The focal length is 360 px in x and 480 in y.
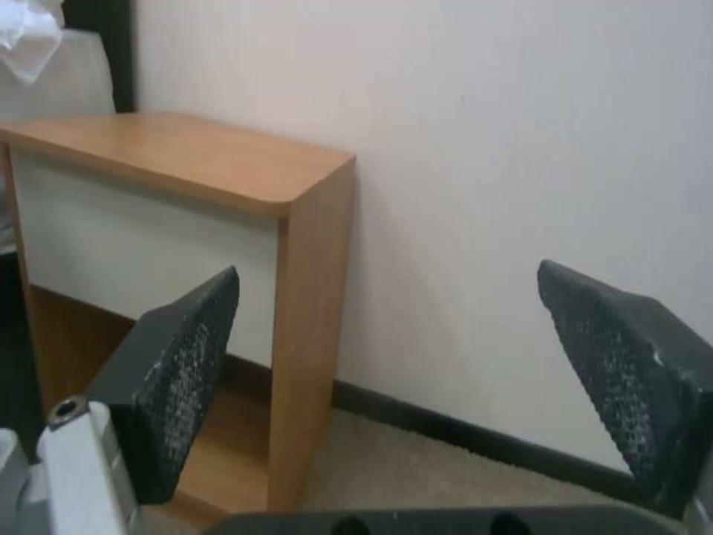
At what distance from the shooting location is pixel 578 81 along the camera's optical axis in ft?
1.944

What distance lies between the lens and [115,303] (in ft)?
1.576

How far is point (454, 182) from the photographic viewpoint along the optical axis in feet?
2.205

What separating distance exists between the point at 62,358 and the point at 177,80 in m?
0.438

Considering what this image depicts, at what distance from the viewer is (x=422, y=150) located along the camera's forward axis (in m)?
0.668

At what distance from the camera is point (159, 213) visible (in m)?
0.430

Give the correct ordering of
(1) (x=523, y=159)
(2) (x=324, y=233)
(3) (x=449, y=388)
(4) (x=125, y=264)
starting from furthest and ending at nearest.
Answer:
(3) (x=449, y=388) > (1) (x=523, y=159) > (2) (x=324, y=233) > (4) (x=125, y=264)

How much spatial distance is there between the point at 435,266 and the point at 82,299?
1.910 ft

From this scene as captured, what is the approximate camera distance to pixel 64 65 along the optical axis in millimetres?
585

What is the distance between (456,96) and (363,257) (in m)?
0.288

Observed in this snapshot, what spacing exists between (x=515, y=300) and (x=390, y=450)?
0.349 meters

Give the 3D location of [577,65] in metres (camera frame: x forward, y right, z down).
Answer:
(0.587, 0.362, -0.250)

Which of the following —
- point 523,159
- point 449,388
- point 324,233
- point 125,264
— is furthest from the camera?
point 449,388

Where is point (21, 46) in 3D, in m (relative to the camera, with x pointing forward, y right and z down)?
(0.513, -0.480, -0.238)

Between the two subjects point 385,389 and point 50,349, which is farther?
point 385,389

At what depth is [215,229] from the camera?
41.8cm

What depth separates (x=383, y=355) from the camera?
796 millimetres

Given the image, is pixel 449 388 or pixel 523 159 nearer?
pixel 523 159

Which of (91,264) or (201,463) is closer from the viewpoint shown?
(91,264)

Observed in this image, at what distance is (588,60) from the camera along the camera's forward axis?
0.582 metres

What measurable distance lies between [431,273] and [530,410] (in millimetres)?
312

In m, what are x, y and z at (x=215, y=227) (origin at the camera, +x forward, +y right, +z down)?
(0.418, -0.165, -0.036)

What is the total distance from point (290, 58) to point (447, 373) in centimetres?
57.5
